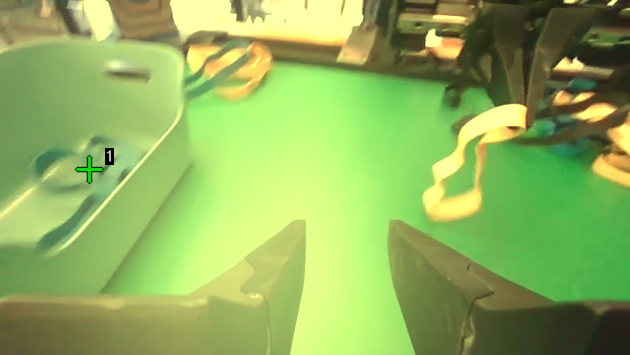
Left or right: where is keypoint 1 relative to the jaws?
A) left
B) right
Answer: A
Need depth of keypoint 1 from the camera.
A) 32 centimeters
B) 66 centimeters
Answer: A
